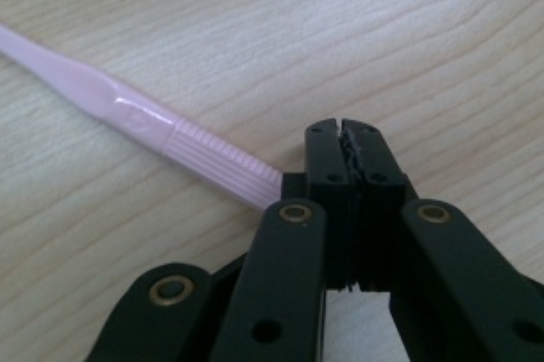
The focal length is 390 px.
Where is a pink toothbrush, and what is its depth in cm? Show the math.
Position in the image: (99, 94)
Edges: (84, 110), (104, 74)
Size in pixels = √((104 - 84)² + (110 - 74)²) = 41 px
Real size ≈ 1.1 cm
Depth = focal length × real size / size in pixels = 390 × 1.1 / 41 = 10.5 cm
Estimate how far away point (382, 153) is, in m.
0.087
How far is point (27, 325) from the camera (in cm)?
10.5
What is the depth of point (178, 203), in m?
0.111
